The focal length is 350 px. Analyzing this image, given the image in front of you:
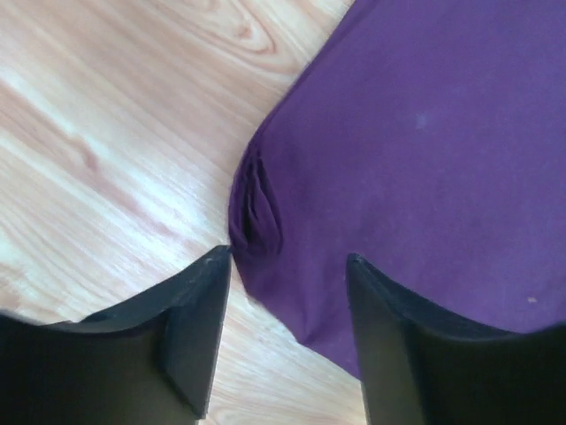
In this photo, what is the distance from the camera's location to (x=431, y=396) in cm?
6.3

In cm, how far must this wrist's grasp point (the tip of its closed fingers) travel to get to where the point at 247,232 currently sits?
6.3

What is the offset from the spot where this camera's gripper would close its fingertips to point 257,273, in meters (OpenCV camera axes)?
(-0.018, 0.016, 0.060)

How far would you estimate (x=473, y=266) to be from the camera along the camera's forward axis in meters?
0.217

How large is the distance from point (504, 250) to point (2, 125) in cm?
30.4

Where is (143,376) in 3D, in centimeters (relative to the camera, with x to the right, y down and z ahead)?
(-2.7, 3.1, 6.5)

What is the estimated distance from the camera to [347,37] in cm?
20.3

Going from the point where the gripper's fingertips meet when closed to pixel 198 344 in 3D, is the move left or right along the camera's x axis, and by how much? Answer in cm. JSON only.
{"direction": "left", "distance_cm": 2.6}

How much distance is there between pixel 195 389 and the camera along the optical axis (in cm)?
10.2

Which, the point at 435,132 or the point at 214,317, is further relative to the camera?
the point at 435,132

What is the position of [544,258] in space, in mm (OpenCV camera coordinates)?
(161, 27, 215)

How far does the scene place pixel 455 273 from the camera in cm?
21.8

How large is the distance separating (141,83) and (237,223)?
96 mm

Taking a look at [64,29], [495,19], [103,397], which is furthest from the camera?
[495,19]

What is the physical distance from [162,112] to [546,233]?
24.6 centimetres

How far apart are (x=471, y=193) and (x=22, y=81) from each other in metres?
0.270

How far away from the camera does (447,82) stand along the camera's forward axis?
0.706 feet

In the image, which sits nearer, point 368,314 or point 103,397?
point 103,397

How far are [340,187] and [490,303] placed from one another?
0.121 meters

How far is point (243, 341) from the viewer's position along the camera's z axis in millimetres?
219

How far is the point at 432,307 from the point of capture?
0.088 metres

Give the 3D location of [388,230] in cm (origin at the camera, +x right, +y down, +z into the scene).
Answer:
(6.4, 0.9, 21.9)

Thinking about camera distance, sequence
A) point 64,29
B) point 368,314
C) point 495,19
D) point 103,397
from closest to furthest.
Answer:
point 103,397
point 368,314
point 64,29
point 495,19

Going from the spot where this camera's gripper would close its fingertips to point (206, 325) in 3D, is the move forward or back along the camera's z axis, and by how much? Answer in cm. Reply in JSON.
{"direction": "back", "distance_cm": 3.7}

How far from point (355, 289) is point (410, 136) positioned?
0.418 ft

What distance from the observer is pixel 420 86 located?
0.699 feet

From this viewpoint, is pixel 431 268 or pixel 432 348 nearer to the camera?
pixel 432 348
